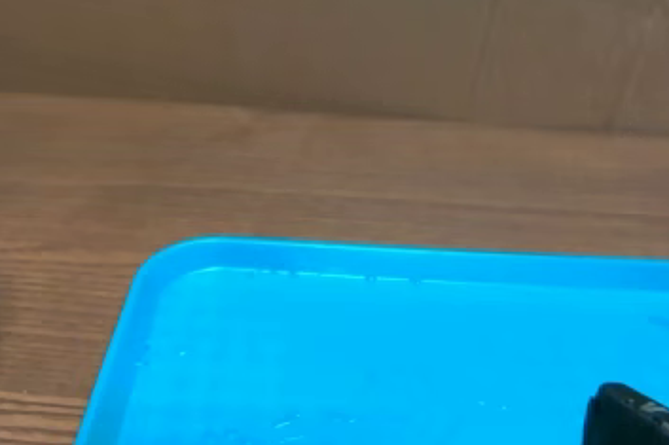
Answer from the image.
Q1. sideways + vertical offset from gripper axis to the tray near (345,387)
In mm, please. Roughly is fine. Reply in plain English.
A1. The alignment correction needed for the tray near (345,387) in the end effector's frame is 29 mm to the right and 150 mm down.

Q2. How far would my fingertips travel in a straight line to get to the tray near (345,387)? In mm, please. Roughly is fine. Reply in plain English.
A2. The separation between the fingertips and the tray measures 223 mm.

